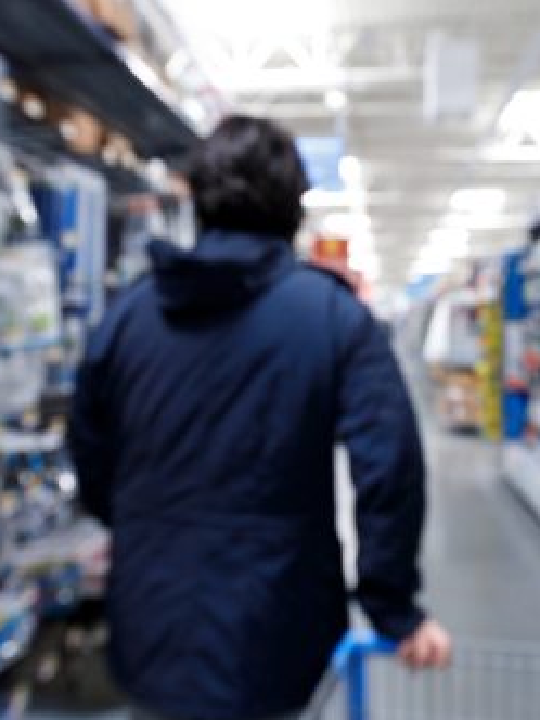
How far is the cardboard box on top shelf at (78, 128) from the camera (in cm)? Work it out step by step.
Endpoints: (59, 117), (102, 146)
Actual span ≈ 20.9 cm
Apparent span = √((102 − 59)² + (146 − 117)²) = 52 px
Focal length ≈ 670 px
Depth = focal length × actual span ÷ apparent span = 670 × 20.9 ÷ 52 = 269.3 cm
